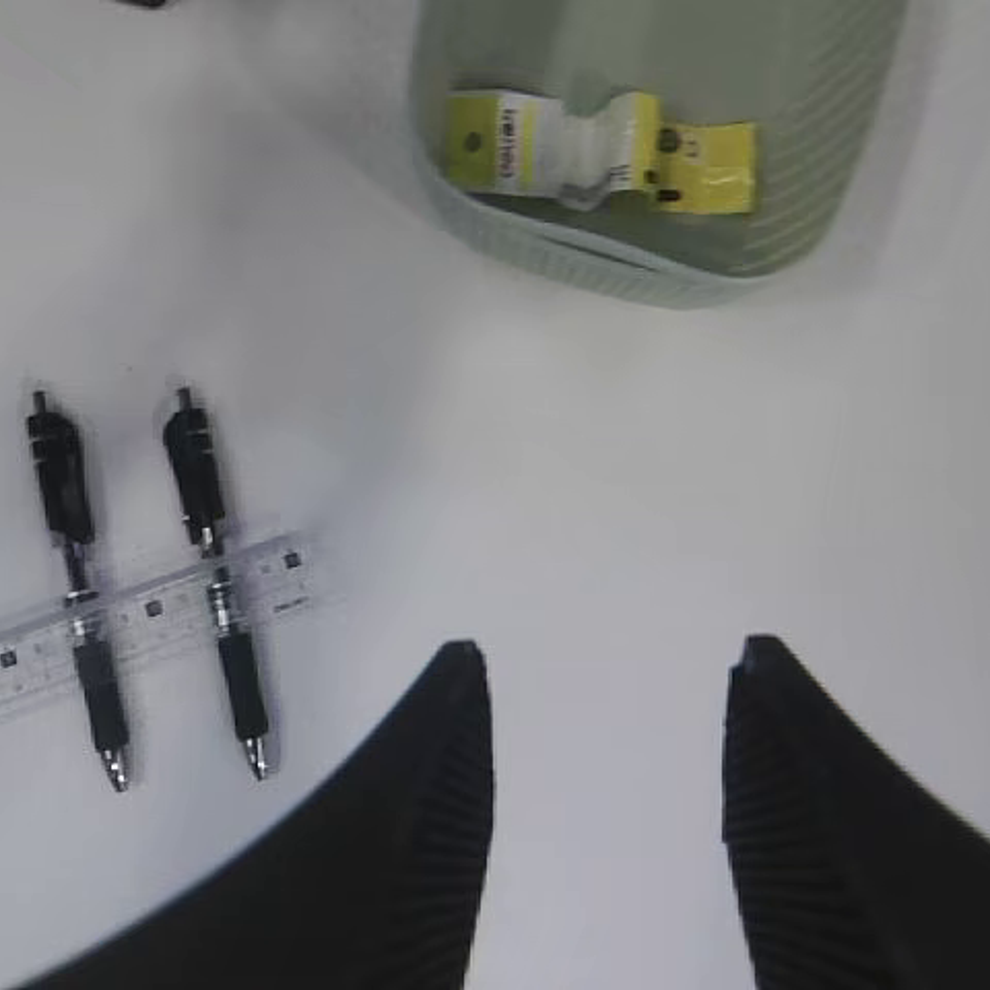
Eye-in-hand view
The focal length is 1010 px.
Query: How far must you still advance to be level with the ruler seen at [17, 665]?
Result: 8.1 inches
Query: Please report the left/right offset of the ruler seen at [17, 665] from the gripper.
Result: left: 8.1 inches
